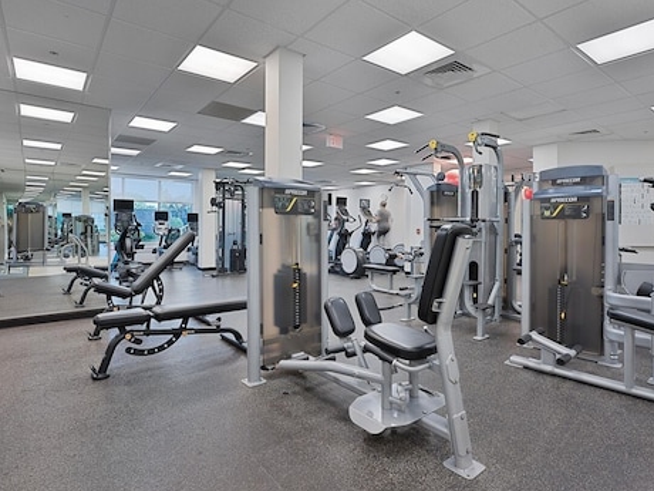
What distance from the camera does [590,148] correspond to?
7.36m

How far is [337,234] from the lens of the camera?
394 inches

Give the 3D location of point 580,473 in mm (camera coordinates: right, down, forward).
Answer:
(1215, 1087, 1939)

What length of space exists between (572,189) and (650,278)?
2743 mm

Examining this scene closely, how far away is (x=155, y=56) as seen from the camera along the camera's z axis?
3.74 m

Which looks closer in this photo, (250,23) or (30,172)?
(250,23)

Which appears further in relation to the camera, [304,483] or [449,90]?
[449,90]

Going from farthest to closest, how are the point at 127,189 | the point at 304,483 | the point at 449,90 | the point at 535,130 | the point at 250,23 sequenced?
the point at 127,189 > the point at 535,130 > the point at 449,90 > the point at 250,23 > the point at 304,483

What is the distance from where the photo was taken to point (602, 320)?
3.47m

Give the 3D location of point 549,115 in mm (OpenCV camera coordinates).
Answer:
(3271, -1915, 5749)

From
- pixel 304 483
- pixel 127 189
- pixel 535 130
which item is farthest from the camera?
pixel 127 189

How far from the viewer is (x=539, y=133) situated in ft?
21.9

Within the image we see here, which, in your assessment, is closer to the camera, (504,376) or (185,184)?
(504,376)

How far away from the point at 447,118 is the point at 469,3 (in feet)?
10.2

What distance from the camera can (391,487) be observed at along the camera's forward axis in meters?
1.80

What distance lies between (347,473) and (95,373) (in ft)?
7.06

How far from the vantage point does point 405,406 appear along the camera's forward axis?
223cm

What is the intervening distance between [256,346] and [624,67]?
181 inches

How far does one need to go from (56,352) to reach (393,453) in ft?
10.5

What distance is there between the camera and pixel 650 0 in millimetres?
2863

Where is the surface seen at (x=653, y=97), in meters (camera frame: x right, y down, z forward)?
(4.09, -1.86, 4.92)

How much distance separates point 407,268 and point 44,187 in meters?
7.18

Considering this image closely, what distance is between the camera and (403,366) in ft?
6.66
